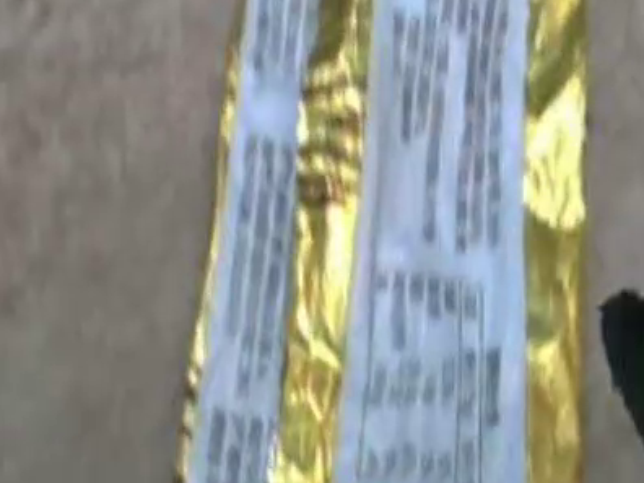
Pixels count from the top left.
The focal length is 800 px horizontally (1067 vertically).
1. Depth to the wrapper at x=382, y=301, please. Roughly is fine.
15 centimeters.
2. How far away from the viewer does the surface at x=150, y=438 sit? Roughly is fine.
14 centimeters.
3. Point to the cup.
I don't see any cup in this image.
